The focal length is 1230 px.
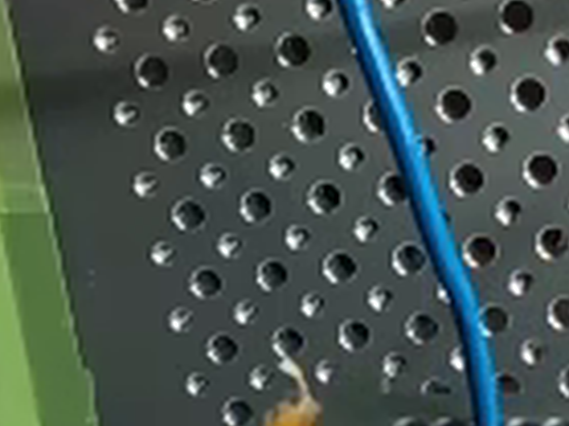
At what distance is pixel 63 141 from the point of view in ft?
1.180

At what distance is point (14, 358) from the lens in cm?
38.5

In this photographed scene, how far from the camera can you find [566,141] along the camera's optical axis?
0.312 metres

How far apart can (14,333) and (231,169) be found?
0.289 ft

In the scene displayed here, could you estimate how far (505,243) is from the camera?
1.064ft

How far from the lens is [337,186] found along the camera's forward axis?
33.6cm

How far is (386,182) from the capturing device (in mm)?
333

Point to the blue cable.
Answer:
(390,83)

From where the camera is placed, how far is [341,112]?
33.0cm

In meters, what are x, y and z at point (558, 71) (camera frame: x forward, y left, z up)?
(0.308, -0.069, 0.036)

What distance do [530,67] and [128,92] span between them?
11.0 cm

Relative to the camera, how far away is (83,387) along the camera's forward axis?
38.0 cm

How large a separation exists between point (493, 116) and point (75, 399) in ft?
0.508

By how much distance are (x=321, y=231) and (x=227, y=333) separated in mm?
43

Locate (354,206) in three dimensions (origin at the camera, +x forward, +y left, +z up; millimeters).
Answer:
(336, -19, 2)
